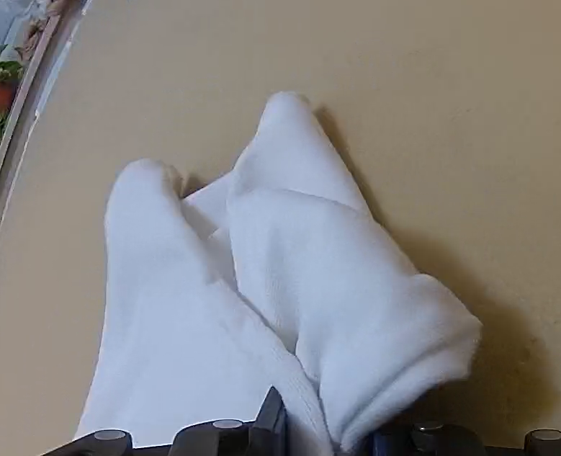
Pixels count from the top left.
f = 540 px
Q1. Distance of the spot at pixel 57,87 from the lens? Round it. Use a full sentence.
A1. The range from the camera to the spot at pixel 57,87 is 119 cm.

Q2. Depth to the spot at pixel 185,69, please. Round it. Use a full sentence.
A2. By my estimate, the spot at pixel 185,69 is 42 cm from the camera.

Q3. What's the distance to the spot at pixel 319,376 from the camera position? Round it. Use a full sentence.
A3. The picture puts the spot at pixel 319,376 at a depth of 12 cm.

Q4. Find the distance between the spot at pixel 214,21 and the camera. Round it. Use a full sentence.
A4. The spot at pixel 214,21 has a depth from the camera of 40 cm.

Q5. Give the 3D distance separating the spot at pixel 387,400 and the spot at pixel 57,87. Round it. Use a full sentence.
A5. The spot at pixel 387,400 and the spot at pixel 57,87 are 128 cm apart.

